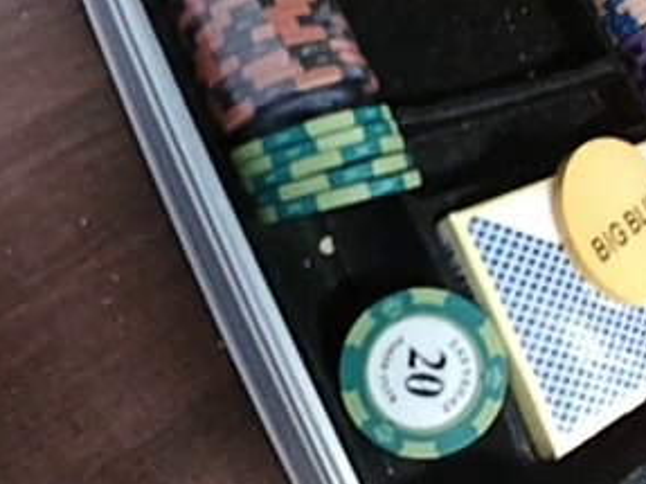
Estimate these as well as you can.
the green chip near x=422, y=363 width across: 40 mm.
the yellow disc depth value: 192 mm.
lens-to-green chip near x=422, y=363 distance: 174 mm.
